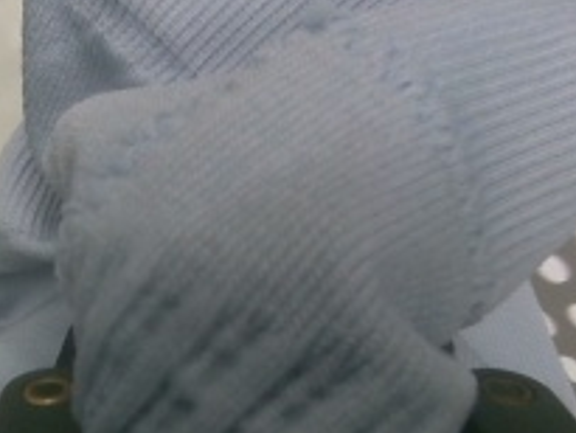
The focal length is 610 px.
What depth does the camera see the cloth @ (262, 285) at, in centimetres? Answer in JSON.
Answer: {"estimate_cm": 6.1}
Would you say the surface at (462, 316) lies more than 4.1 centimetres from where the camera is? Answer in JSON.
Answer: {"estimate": true}
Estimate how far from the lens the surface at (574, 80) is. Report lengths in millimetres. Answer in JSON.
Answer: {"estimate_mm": 82}
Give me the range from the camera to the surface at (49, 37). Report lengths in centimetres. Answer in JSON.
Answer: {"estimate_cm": 8.8}
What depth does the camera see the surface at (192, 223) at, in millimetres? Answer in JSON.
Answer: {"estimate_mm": 63}
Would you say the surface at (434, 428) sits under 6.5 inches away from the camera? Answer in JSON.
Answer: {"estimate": true}
